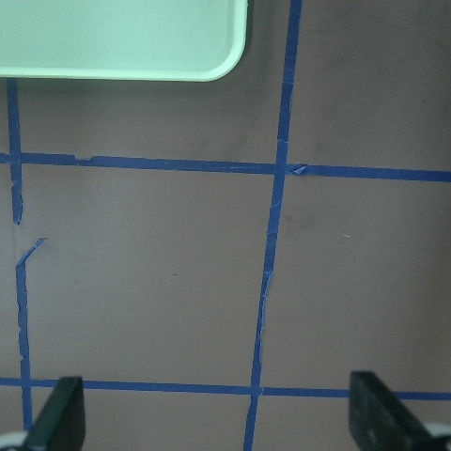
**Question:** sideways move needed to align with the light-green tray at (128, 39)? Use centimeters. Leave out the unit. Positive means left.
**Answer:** 6

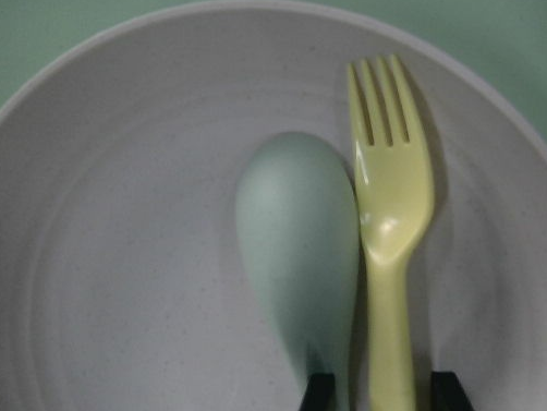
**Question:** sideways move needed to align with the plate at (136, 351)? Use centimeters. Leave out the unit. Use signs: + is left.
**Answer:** 8

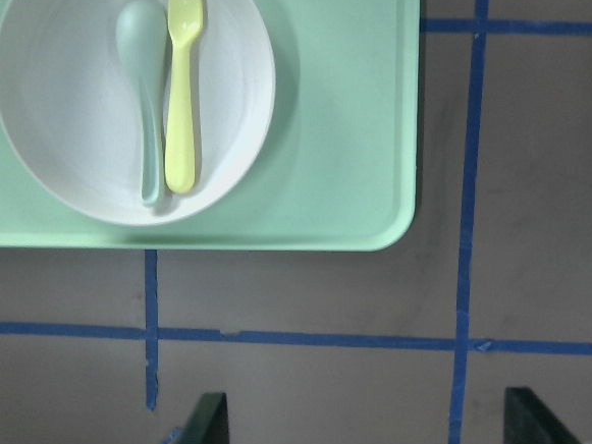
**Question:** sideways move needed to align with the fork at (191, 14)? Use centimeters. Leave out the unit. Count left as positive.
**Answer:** 11

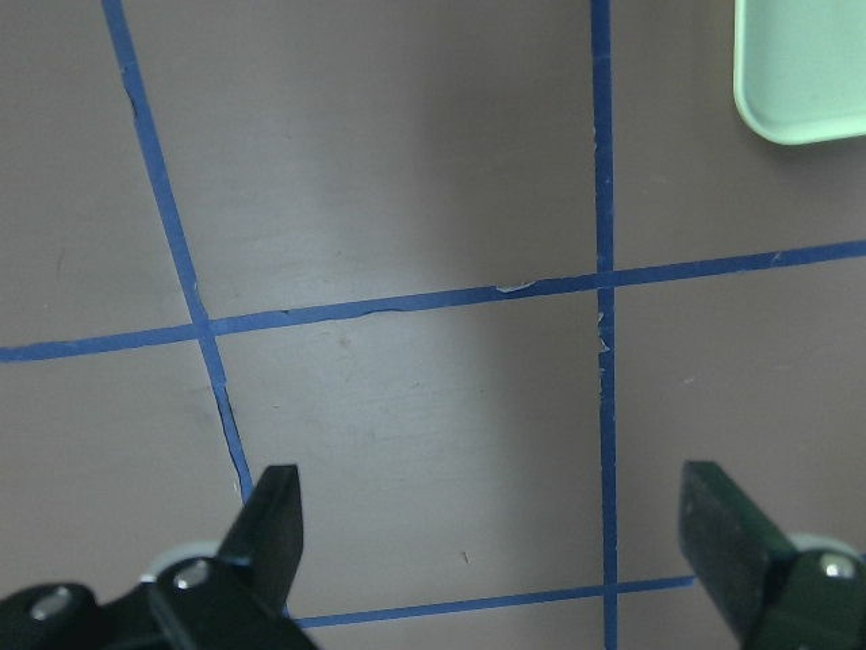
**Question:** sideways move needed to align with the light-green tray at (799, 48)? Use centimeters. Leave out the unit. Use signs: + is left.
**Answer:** -17

